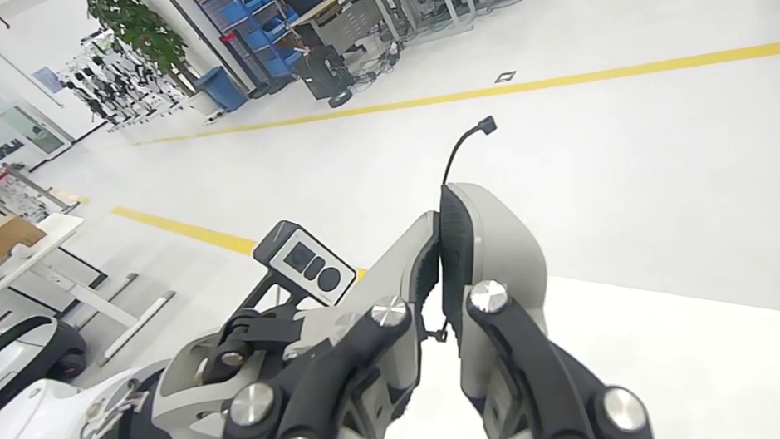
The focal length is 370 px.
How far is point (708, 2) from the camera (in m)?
2.04
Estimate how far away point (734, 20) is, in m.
1.83
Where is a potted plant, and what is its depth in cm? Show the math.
Location: (112, 6)
Endpoints: (131, 49), (159, 16)
Size in pixels = √((159 - 131)² + (49 - 16)²) = 43 px
True size ≈ 53.0 cm
Depth = focal length × true size / size in pixels = 370 × 53.0 / 43 = 456.0 cm
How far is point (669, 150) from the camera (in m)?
1.45
